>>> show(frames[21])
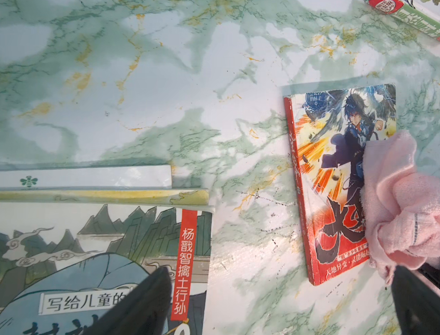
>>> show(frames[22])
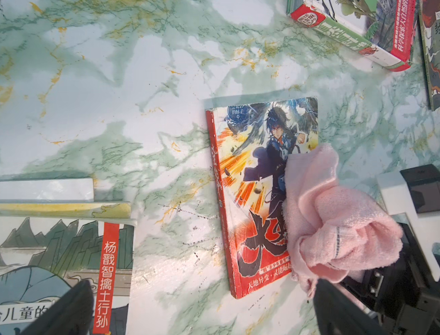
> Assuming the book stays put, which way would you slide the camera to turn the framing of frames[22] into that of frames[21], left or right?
left
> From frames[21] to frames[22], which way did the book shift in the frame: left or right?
left
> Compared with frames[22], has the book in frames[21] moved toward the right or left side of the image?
right
